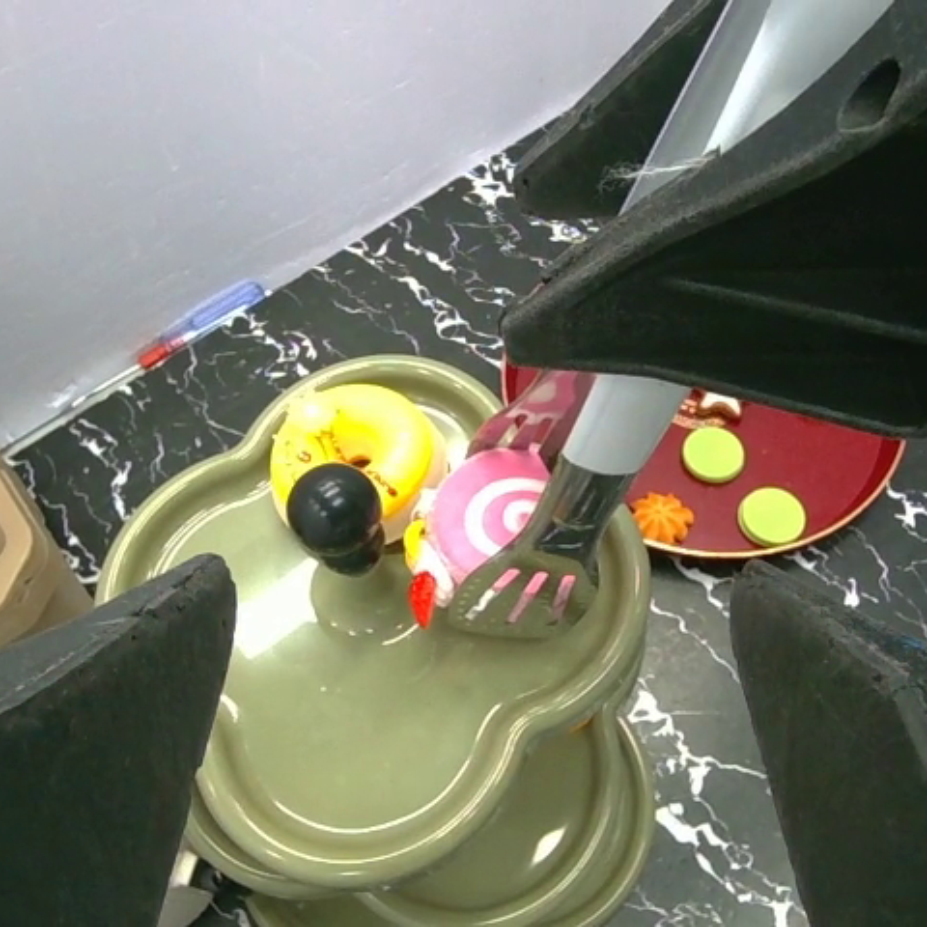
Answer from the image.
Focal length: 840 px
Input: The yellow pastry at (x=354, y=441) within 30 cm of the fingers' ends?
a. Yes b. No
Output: a
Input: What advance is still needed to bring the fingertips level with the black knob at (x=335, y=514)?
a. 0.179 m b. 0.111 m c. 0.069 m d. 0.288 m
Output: c
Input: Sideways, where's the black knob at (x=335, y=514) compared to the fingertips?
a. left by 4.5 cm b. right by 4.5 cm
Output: a
